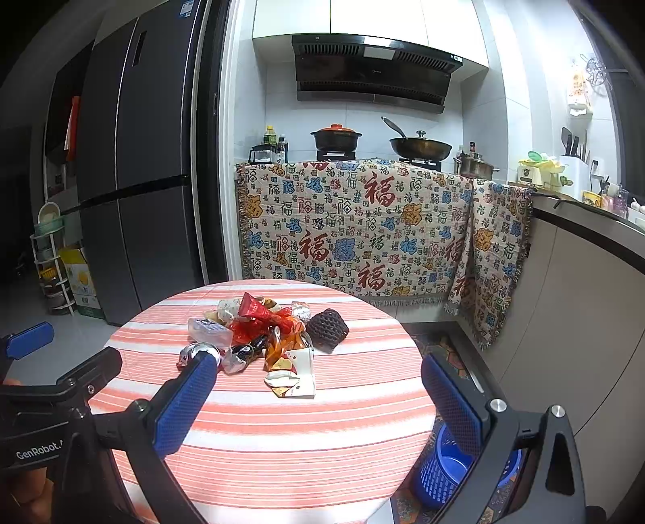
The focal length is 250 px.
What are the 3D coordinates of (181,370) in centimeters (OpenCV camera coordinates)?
(-24.1, 16.3, 36.9)

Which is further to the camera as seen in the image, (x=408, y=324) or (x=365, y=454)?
(x=408, y=324)

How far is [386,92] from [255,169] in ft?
3.038

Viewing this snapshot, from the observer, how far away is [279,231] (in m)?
0.943

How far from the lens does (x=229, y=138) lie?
761mm

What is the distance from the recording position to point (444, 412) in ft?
0.265

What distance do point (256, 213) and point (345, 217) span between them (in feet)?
1.112

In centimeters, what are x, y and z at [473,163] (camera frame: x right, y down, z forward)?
(68.0, -49.7, 83.9)

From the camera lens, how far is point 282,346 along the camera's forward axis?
1.294 feet

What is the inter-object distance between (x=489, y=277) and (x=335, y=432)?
80.9 centimetres

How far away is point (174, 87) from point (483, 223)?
134.4 cm

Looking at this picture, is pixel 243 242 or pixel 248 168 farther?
pixel 243 242

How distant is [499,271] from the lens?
2.346 ft

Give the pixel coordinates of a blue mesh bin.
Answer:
[448, 472]

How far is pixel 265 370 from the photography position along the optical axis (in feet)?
1.301

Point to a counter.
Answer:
(584, 306)

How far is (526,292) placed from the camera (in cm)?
61.4

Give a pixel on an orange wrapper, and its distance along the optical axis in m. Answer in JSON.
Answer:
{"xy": [281, 346], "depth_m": 0.394}

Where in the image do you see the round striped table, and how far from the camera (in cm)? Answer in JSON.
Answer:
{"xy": [281, 435], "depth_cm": 28.1}

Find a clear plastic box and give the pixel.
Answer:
[210,331]

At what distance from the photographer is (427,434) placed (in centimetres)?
27.1

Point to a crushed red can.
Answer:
[190,353]

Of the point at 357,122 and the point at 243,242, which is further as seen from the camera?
the point at 357,122
